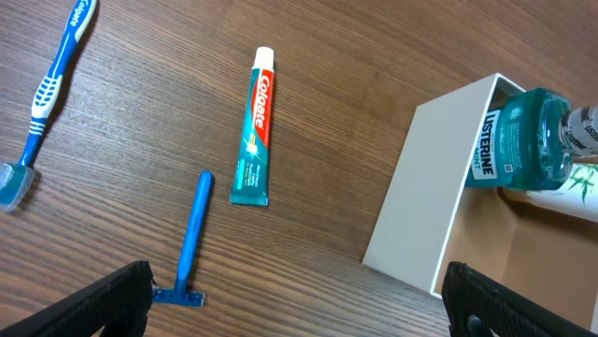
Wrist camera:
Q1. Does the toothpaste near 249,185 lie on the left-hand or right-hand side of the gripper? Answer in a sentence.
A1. To bring the tool in line with the toothpaste near 249,185, nudge it left.

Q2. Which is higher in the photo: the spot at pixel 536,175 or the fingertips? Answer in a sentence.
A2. The spot at pixel 536,175 is higher in the photo.

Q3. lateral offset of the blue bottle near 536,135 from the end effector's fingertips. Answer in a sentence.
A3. The left/right displacement of the blue bottle near 536,135 relative to the tool tip is 6.6 in to the right.

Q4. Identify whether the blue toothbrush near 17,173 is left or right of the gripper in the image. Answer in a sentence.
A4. Relative to the end effector, the blue toothbrush near 17,173 falls on the left.

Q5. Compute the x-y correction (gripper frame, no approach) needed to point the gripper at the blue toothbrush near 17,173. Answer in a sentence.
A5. Move the gripper 8.2 in to the left and 1.1 in down.

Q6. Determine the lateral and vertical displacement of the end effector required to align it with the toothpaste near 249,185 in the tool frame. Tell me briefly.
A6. Move 1.7 in to the left and 2.3 in down.

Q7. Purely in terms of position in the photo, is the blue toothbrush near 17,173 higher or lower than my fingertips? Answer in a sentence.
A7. The blue toothbrush near 17,173 is higher in the photo.

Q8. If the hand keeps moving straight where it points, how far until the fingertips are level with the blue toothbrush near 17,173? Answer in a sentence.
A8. The along-axis distance from the fingertips to the blue toothbrush near 17,173 works out to 5.0 in.

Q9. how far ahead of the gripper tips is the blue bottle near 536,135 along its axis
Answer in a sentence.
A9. In the gripper's forward direction, the gap from the tips to the blue bottle near 536,135 measures 5.1 in.

